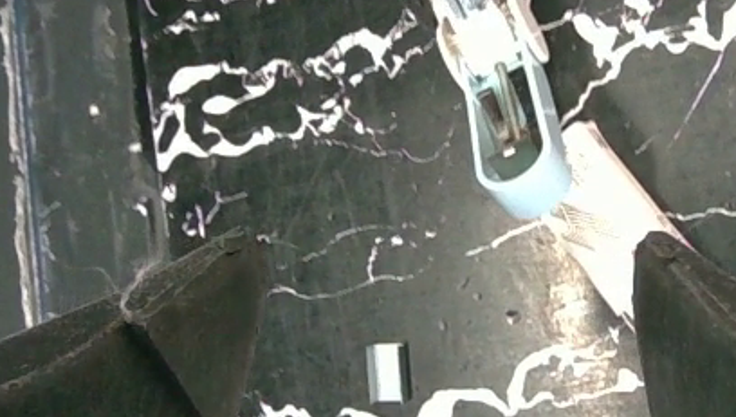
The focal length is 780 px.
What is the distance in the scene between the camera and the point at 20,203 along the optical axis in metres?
0.38

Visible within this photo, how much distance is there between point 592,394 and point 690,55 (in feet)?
0.38

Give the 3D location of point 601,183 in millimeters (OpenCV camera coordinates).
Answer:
(71, -7, 230)

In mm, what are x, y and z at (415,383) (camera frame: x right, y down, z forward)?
(18, 62, 283)

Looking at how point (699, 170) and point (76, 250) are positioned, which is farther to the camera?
point (76, 250)

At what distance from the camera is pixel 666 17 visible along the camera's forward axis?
239mm

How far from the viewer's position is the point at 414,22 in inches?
11.17

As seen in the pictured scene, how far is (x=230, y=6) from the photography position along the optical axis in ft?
1.06

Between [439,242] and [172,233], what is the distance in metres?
0.12

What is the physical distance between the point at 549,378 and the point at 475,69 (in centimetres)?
10.5

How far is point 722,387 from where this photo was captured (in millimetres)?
90

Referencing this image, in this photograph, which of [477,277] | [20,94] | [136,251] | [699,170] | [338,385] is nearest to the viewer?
[699,170]

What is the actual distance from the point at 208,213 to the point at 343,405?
0.09m

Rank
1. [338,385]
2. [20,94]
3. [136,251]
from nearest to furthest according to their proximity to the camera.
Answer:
[338,385] < [136,251] < [20,94]

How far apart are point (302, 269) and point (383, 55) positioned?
3.42 inches

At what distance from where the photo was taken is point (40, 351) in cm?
9.6

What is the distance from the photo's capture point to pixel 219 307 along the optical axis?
5.08 inches

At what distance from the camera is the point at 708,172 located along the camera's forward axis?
23.3 centimetres

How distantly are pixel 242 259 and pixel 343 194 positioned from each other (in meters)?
0.16

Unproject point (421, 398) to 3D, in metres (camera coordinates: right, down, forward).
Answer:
(0.020, 0.067, 0.281)

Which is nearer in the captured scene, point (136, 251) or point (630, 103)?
point (630, 103)

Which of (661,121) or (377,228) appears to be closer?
(661,121)

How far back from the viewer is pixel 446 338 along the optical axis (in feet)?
0.91
